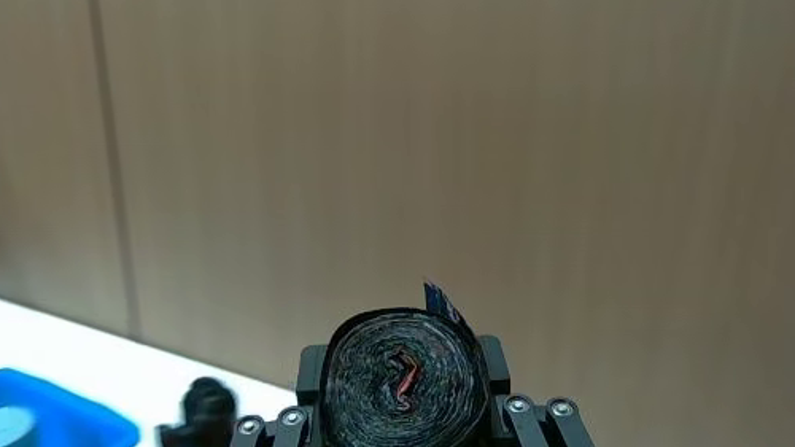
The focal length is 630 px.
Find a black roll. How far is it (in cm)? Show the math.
Position in the image: (406, 374)
Opposite edges: (321, 407), (489, 398)
Apparent span = √((489 − 321)² + (407 − 398)²) = 168 px
True span ≈ 3.7 cm
Distance = focal length × true span / apparent span = 630 × 3.7 / 168 = 13.9 cm
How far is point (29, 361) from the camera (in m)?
0.682
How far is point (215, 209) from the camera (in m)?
0.620
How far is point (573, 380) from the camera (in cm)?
51.8
